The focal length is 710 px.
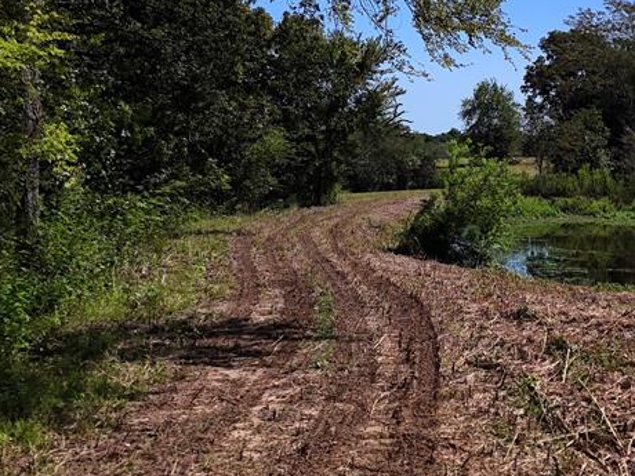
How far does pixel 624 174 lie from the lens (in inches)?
1531

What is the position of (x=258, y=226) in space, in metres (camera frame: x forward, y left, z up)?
(19.28, 1.42, 0.35)

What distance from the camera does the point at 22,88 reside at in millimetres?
7157

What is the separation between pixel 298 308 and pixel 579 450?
513 centimetres

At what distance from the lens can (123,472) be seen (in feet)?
14.2

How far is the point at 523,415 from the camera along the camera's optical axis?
15.1 ft

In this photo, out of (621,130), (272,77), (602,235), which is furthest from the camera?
(621,130)

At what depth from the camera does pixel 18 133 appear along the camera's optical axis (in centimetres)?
708

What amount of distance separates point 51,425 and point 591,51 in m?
53.8

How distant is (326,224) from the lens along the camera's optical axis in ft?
64.5

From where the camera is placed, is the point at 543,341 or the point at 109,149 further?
the point at 109,149

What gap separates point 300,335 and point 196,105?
1186cm

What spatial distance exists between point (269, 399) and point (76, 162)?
4.85m

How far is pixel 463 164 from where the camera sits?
15467 millimetres

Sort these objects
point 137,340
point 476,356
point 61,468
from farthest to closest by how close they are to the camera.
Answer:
point 137,340 > point 476,356 > point 61,468

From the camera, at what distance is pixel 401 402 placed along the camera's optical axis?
16.8 ft

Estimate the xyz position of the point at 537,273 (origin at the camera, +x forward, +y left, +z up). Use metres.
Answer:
(17.12, -5.45, -0.91)

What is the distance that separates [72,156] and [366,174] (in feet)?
120

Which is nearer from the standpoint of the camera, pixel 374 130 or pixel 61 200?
pixel 61 200

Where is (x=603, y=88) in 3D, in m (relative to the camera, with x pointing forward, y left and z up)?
(48.92, -21.12, 10.95)

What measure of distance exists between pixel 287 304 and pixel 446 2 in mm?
4122

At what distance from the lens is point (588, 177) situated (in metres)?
37.7

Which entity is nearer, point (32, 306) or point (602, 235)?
point (32, 306)
